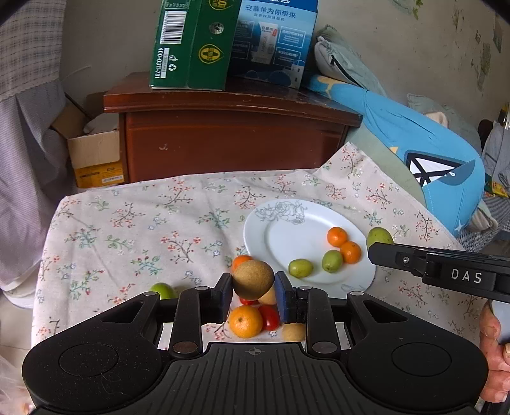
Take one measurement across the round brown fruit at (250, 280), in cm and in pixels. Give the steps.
Physical size ≈ 2.6 cm
Edges: (236, 293), (268, 264)
Size in the image = √((268 − 236)² + (293 − 264)²) = 43 px
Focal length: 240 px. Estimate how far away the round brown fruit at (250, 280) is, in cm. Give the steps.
Depth = focal length × physical size ÷ size in the image = 240 × 2.6 ÷ 43 = 14.5 cm
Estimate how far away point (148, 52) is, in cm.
54.1
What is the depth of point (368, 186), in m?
0.448
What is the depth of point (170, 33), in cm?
24.4
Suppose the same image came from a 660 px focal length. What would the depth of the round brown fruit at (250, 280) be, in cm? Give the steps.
Depth = focal length × physical size ÷ size in the image = 660 × 2.6 ÷ 43 = 39.9 cm
